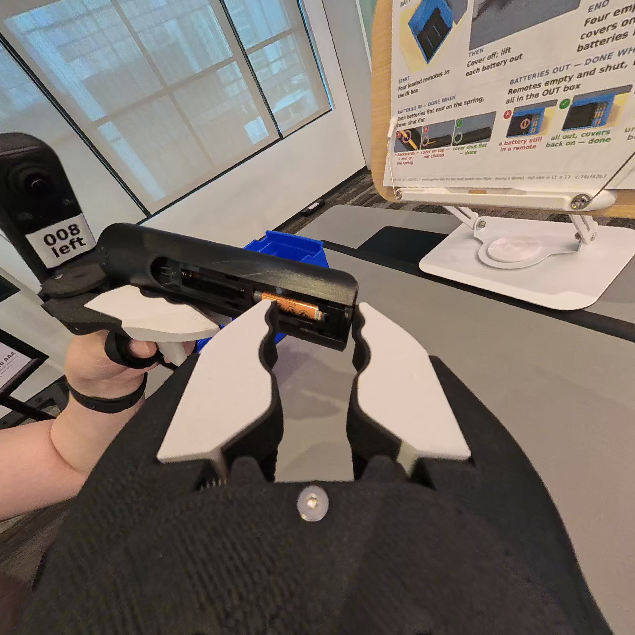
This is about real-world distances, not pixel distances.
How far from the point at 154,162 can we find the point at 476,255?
2828mm

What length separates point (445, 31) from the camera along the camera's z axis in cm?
26.6

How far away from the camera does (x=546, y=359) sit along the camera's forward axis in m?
0.275

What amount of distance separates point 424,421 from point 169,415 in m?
0.068

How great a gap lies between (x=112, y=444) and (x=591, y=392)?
34.7 cm

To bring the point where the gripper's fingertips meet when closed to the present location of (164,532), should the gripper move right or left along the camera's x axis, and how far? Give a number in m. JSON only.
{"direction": "left", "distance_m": 0.025}

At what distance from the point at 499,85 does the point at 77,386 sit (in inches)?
18.77

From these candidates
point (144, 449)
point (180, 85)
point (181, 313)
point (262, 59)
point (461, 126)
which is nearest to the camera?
point (144, 449)

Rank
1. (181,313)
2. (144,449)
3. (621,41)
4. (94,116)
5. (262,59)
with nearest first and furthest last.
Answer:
1. (144,449)
2. (181,313)
3. (621,41)
4. (94,116)
5. (262,59)

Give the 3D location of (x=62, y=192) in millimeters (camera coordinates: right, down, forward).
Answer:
(-175, -86, 183)

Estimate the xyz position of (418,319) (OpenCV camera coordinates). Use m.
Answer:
(0.144, 0.003, 0.381)

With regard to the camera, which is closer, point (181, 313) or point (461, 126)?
point (181, 313)

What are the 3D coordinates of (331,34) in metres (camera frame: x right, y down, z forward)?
(0.135, -2.782, 2.622)

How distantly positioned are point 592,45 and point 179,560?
14.15 inches

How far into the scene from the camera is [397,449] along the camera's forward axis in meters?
0.065

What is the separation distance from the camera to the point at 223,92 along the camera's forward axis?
241.1cm

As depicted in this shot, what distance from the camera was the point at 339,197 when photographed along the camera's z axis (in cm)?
312.5

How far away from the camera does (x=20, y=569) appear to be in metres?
1.240

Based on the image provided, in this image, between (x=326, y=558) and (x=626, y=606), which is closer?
(x=326, y=558)

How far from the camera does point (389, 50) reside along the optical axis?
0.322 m

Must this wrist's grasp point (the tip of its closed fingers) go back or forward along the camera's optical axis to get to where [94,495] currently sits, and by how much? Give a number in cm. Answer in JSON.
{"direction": "back", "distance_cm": 9.0}

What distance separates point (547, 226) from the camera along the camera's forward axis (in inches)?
15.66

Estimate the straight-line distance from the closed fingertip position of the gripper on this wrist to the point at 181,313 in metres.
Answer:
0.080

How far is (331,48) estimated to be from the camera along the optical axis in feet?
8.789

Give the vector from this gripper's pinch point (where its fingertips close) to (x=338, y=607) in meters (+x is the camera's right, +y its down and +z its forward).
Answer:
(0.004, 0.049, -0.106)

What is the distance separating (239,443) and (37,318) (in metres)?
2.912

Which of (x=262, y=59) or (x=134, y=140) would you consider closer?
(x=134, y=140)
